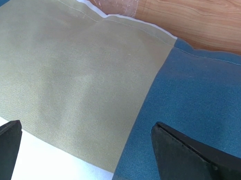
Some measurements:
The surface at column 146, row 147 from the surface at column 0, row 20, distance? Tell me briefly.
Roughly 8 inches in a straight line.
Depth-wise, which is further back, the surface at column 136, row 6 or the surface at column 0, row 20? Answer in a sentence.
The surface at column 136, row 6 is the farther one.
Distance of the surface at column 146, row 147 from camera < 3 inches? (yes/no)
no
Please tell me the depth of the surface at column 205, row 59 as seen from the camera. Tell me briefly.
9 inches.
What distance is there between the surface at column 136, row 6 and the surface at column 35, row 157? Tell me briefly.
Around 9 inches, point to point.
